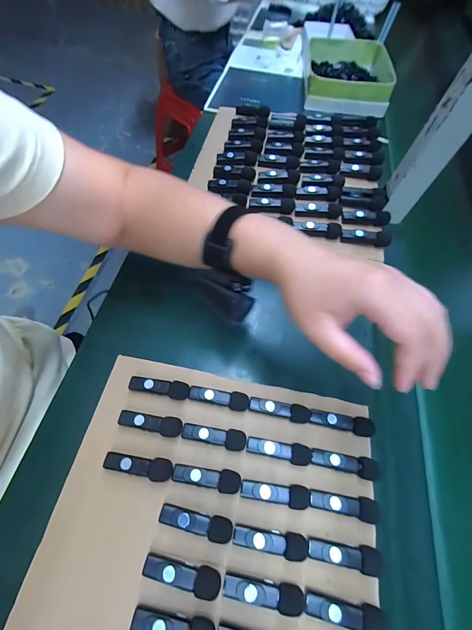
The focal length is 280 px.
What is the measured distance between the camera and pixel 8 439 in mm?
293

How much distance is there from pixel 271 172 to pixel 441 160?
21.9cm

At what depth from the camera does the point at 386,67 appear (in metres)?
0.63

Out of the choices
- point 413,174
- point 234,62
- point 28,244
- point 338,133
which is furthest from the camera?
point 28,244

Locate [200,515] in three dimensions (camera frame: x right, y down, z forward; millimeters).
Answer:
(-32, 180, 248)

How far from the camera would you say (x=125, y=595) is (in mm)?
225

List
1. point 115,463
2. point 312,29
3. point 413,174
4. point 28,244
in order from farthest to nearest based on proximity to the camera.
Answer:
point 28,244
point 312,29
point 413,174
point 115,463

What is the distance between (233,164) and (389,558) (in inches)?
19.88

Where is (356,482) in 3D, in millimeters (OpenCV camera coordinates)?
(118, 163, 268)

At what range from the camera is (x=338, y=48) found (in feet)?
2.06

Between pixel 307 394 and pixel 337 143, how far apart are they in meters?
0.41

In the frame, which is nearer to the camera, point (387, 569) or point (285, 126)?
point (387, 569)

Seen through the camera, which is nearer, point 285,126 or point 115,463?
point 115,463

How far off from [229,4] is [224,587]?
1213 mm

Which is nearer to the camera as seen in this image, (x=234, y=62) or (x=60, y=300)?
(x=234, y=62)

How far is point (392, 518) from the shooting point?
0.841 ft

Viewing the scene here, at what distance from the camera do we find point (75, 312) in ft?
3.82

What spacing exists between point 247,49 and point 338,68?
13.61 inches

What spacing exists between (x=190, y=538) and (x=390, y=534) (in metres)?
0.18

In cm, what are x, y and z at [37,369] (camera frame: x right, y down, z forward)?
(-23.7, 6.5, 33.0)

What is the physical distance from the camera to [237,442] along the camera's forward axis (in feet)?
0.92

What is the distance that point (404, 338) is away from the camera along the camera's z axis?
0.17 meters

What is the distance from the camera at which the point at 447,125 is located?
0.32m
